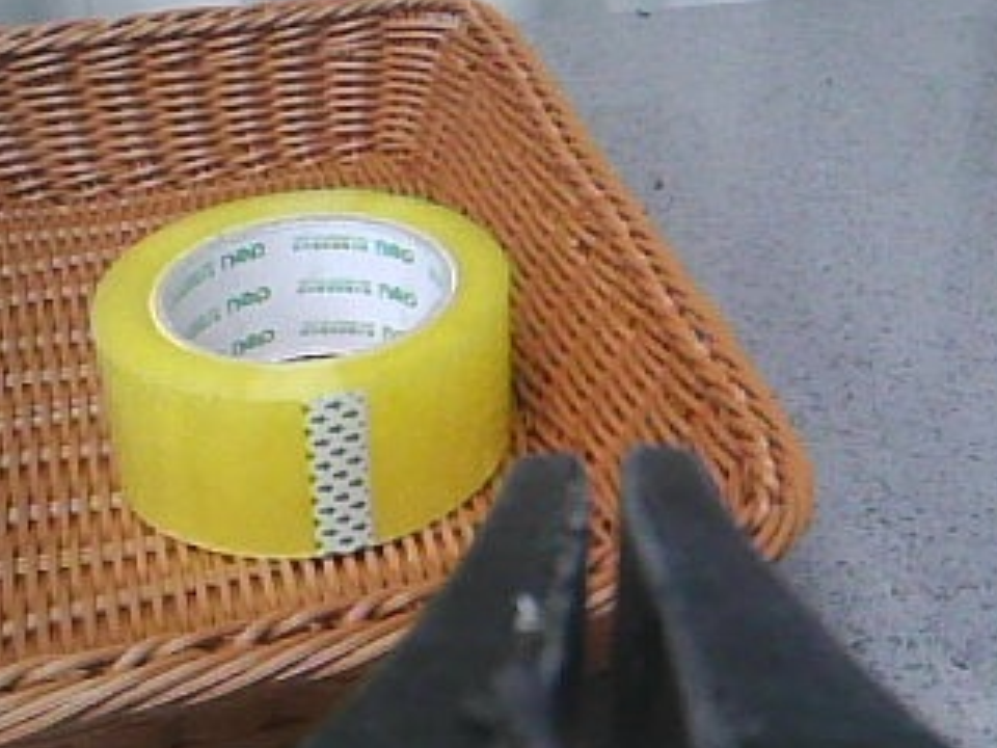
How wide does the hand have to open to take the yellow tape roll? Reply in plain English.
The true width of the yellow tape roll is 102 millimeters.
